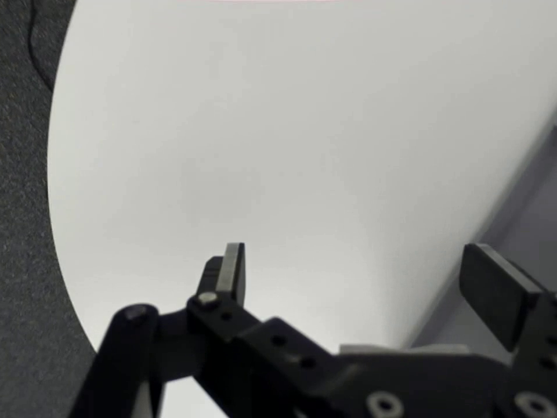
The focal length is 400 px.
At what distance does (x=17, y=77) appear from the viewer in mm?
1122

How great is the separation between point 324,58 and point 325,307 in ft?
1.004

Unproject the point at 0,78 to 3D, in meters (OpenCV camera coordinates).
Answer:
(-0.794, -0.375, 1.126)

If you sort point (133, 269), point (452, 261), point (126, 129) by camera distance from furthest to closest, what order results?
point (133, 269) > point (452, 261) > point (126, 129)

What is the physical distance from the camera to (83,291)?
52.0 centimetres

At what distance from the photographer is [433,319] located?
0.496 metres

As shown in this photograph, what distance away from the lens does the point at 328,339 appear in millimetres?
542

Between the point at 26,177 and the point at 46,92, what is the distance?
0.317 meters

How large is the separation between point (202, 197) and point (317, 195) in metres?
0.128

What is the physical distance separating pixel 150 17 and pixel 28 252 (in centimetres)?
139.8

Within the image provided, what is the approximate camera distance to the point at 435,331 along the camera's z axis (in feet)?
1.614

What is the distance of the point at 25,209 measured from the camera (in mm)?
1355

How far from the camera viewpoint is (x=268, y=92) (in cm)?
38.1

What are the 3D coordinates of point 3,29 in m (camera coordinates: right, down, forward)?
(-0.738, -0.482, 1.056)

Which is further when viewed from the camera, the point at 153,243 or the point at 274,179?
the point at 153,243

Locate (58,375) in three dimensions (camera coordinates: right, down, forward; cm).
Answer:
(-100.2, 75.9, 180.1)

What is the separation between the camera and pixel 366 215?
443 millimetres

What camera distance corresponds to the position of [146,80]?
1.251 ft

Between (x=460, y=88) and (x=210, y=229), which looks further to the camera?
(x=210, y=229)

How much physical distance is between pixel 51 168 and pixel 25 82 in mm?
902

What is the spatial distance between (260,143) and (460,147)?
201 mm

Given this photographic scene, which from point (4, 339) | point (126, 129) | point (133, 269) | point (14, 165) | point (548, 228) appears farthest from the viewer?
point (4, 339)

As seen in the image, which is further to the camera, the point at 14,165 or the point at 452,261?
the point at 14,165
